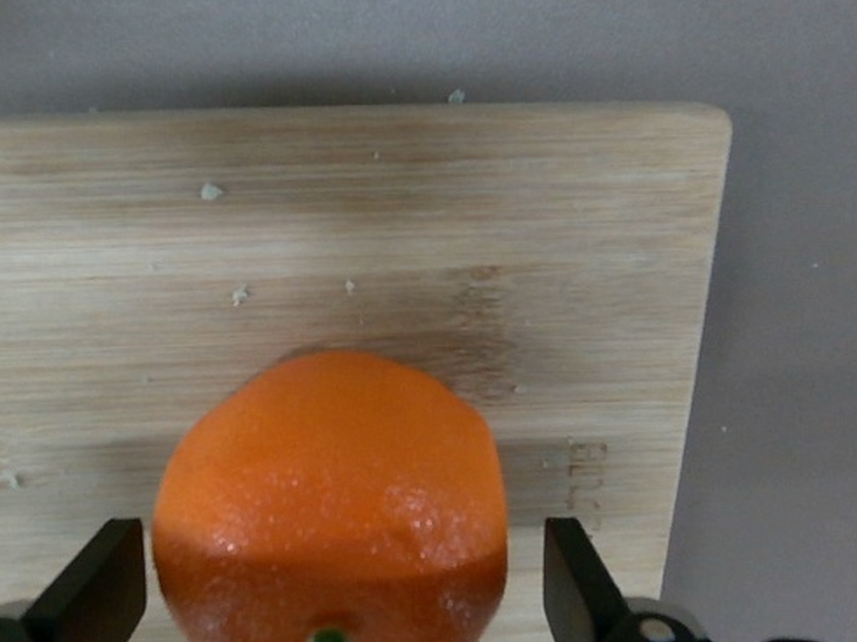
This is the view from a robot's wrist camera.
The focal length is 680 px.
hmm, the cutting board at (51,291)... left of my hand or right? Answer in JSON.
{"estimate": "left"}
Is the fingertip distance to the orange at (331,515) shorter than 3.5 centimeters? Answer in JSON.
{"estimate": false}
